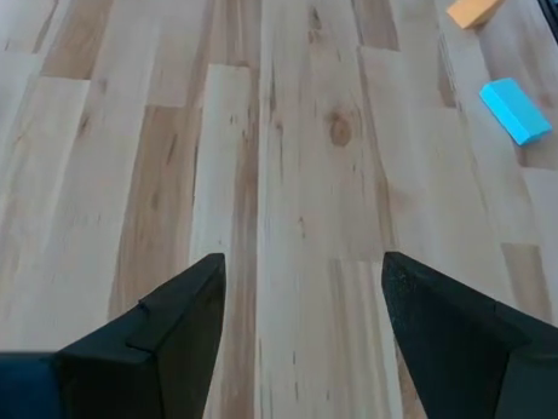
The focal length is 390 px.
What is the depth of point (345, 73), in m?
0.35
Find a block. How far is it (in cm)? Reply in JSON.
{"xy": [511, 105], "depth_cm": 34.0}
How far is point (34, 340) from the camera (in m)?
0.22
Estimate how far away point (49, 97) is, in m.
0.29
